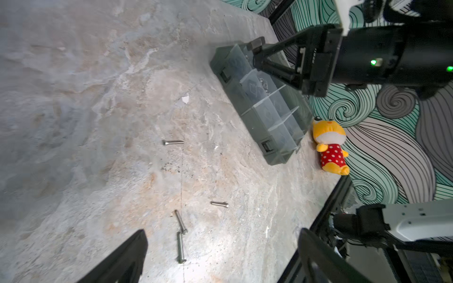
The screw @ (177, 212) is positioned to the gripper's left.
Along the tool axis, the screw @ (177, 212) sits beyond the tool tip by one hundred sixteen millimetres.
